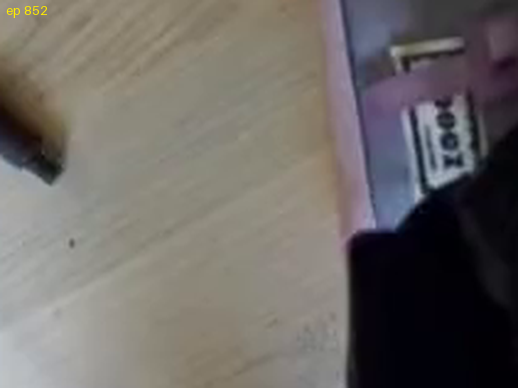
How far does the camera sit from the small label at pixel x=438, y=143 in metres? 0.195
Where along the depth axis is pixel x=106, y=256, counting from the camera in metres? 0.284
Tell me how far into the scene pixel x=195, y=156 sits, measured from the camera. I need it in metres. 0.272
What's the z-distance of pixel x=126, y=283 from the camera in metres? 0.285
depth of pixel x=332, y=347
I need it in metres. 0.280
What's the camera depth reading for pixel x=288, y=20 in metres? 0.259
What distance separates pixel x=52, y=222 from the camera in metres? 0.284
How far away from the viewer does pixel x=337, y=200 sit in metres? 0.269
